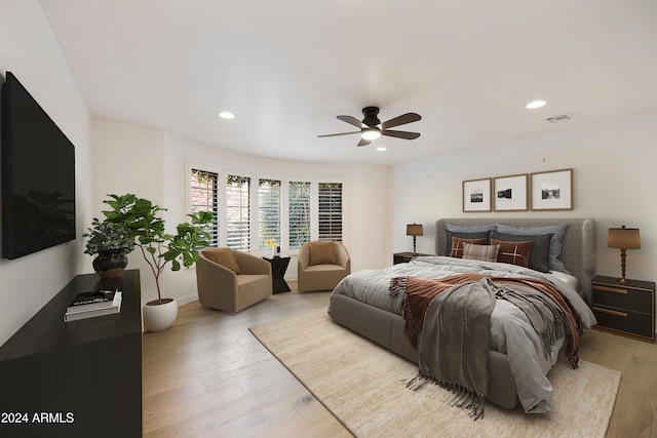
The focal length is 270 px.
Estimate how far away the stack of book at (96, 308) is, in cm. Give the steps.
Opposite edges: (66, 309), (122, 299)
Actual size ≈ 30.3 cm
Size in pixels = √((122 - 66)² + (309 - 299)²) = 57 px
Distance from the camera = focal length · actual size / size in pixels = 270 · 30.3 / 57 = 143.5 cm
